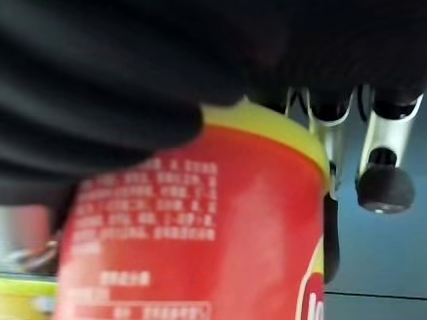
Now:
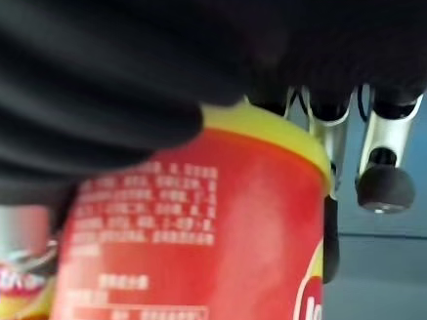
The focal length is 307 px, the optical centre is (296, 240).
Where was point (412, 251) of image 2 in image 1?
[400, 310]
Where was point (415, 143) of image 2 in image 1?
hidden
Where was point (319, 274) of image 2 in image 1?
on the gripper
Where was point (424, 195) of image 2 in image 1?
[407, 256]
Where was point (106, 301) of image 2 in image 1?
moved
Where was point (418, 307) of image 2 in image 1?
out of view
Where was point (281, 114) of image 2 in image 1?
on the gripper
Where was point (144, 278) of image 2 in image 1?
moved
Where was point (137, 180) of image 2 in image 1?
moved
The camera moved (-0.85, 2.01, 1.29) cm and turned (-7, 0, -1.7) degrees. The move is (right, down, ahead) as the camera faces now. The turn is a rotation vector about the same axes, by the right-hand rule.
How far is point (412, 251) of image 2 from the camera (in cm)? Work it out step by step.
Match in image 1: (400, 310)
Lens distortion: small
Without the rotation = (400, 310) rotated by (7, 0, 1.7) degrees = (396, 274)
Shift in y = 274 − 251 = 23 px
Pixels from centre = 274 − 240 = 34 px
Depth = (focal length × move down − pixels from centre × move ahead) ÷ shift = (307 × 2.01 − 34 × 1.29) ÷ 23 = (617.07 − 43.86) ÷ 23 = 573.21 ÷ 23 = 24.9 cm
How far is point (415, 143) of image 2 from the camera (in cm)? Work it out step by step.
Match in image 1: hidden, so can't triangulate
Depth by eye ≈ 25.5 cm
